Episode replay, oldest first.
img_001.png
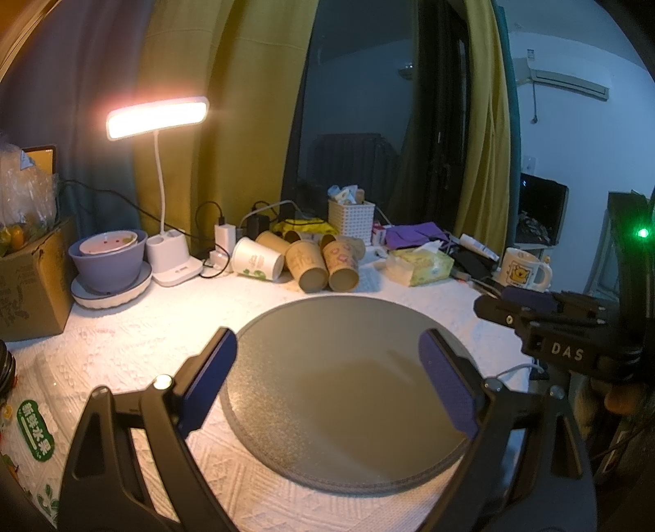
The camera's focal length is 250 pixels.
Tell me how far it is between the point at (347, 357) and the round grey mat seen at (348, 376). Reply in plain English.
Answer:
It's about 3.1 cm.
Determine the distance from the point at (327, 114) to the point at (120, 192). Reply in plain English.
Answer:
Best guess: 61.0 cm.
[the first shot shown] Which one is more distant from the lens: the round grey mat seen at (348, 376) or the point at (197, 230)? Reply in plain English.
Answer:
That's the point at (197, 230).
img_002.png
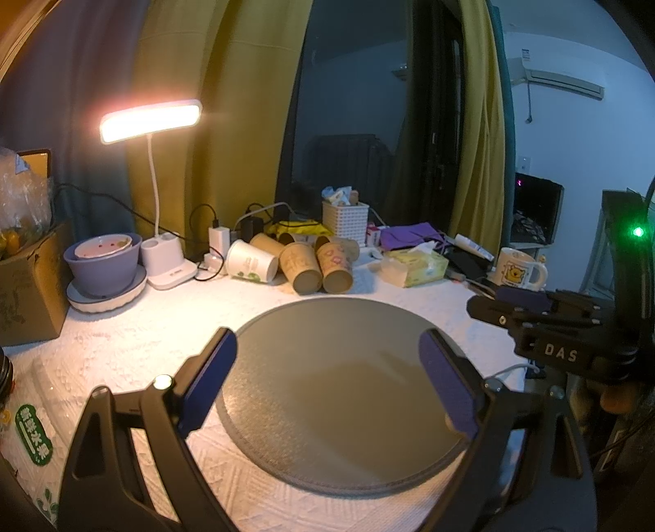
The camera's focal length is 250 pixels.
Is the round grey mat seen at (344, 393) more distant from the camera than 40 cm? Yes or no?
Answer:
No
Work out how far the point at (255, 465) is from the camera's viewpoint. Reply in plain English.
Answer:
I'd say 15.1 cm.
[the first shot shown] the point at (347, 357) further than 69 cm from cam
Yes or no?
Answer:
No
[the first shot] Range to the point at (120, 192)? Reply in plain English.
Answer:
Approximately 34.7 cm.
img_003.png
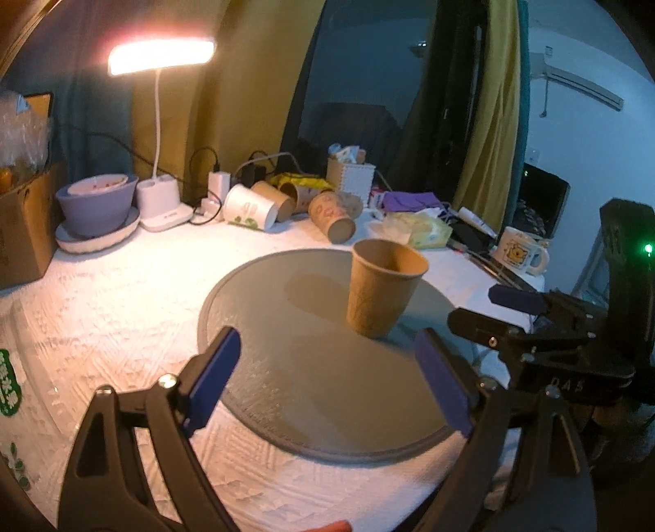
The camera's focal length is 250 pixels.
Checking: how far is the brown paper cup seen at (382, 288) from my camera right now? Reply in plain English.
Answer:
Its depth is about 20.6 cm.
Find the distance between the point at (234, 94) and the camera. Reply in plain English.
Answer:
About 39.1 cm.
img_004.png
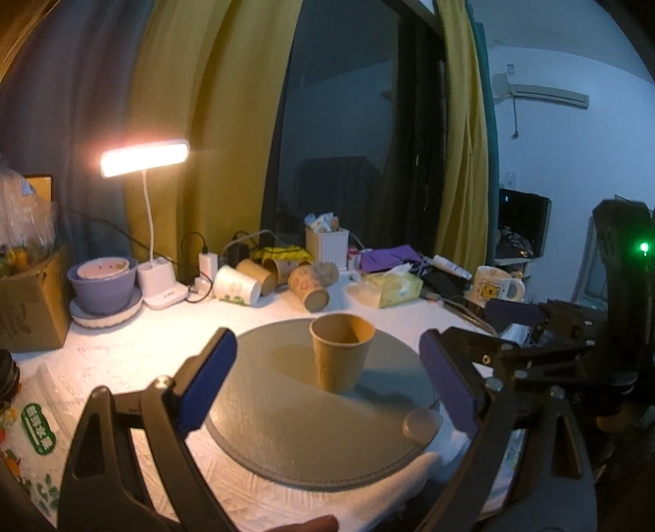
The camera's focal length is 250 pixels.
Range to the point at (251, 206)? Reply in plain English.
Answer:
The camera is 59.7 cm from the point at (251, 206).
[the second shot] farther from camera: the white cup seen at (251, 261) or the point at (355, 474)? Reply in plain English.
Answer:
The white cup seen at (251, 261), it's more distant.
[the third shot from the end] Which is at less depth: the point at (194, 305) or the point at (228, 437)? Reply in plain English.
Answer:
It's the point at (228, 437).
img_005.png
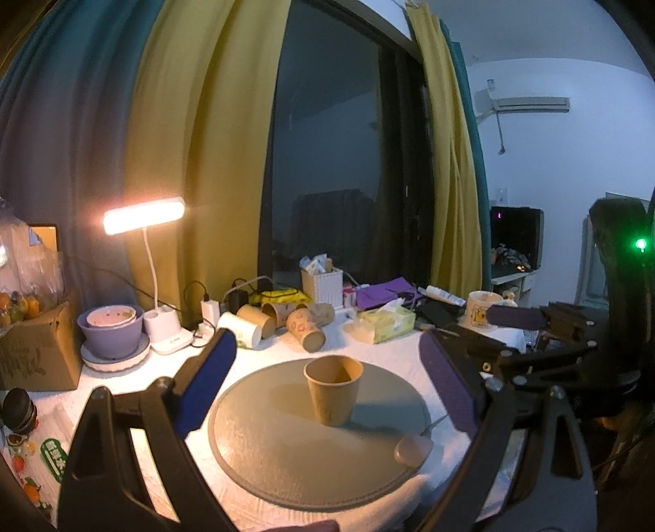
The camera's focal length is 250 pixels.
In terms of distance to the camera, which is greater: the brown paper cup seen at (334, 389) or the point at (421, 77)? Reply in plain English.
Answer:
The point at (421, 77).
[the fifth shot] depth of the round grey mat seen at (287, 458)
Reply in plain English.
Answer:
Maybe 22.5 cm.
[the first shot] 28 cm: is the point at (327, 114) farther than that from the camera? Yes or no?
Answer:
Yes
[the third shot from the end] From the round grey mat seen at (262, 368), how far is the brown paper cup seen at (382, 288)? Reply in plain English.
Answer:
approx 12.1 cm
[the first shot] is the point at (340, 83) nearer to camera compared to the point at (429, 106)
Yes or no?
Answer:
Yes
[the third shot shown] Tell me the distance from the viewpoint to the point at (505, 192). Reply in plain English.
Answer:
Estimated at 95.7 cm.
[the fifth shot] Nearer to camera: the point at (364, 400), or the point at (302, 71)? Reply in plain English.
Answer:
The point at (364, 400) is nearer.
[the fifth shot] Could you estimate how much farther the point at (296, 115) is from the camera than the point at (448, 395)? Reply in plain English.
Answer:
71.6 cm farther.
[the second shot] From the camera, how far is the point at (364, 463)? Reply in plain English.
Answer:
Looks like 15.9 cm.
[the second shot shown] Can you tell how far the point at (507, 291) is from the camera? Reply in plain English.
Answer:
About 18.9 cm.
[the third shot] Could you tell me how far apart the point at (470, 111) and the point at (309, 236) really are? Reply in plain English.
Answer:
It's about 107.7 cm.
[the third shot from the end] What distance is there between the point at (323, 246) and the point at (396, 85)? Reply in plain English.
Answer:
Roughly 86.4 cm.
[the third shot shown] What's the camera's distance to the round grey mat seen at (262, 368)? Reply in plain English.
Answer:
Somewhere near 19.1 cm.
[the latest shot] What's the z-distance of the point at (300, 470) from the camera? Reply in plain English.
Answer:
Maybe 20.9 cm.
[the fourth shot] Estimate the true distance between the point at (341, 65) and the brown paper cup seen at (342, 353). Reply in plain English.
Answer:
Just about 102.1 cm.
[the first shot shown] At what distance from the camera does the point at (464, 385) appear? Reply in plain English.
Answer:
The depth is 7.1 cm.
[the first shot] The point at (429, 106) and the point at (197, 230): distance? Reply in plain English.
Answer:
About 121.1 cm apart.
